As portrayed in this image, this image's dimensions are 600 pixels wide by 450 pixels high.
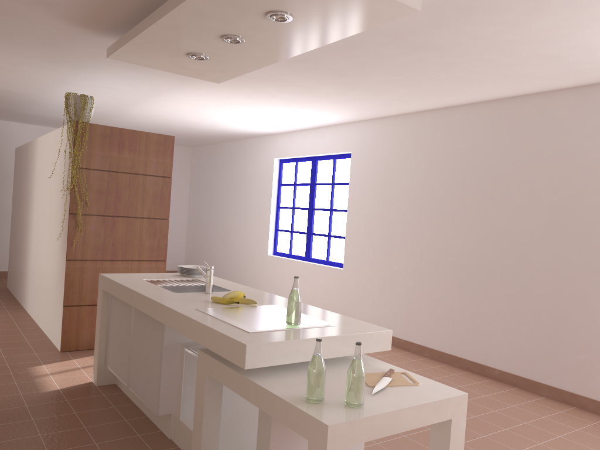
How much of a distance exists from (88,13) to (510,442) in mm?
3776

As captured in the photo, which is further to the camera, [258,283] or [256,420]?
[258,283]

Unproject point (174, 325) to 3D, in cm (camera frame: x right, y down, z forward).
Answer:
(-64, 51, 264)

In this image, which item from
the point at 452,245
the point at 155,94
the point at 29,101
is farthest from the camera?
the point at 29,101

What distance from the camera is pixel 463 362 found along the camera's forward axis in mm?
4850

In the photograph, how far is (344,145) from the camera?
6.40 metres

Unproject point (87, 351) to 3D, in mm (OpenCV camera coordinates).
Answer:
(-1864, 1113, 4560)

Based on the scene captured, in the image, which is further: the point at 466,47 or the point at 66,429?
the point at 466,47

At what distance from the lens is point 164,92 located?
537 cm

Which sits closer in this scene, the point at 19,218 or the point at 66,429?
the point at 66,429

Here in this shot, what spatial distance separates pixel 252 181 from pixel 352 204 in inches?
94.7

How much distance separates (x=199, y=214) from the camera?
9.69 m

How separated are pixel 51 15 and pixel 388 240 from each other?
12.5 feet

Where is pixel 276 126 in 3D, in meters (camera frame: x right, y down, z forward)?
(-0.32, -1.32, 6.96)

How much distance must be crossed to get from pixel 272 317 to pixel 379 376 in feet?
2.04

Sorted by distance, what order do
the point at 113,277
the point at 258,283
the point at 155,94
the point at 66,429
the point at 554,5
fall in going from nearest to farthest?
the point at 554,5 < the point at 66,429 < the point at 113,277 < the point at 155,94 < the point at 258,283

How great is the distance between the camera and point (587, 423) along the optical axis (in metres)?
3.67

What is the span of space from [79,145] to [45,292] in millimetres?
1651

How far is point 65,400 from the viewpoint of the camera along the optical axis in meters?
3.42

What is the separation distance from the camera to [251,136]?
803 cm

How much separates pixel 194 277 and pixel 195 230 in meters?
5.98

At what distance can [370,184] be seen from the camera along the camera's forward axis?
19.7 feet

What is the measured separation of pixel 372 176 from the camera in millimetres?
5975
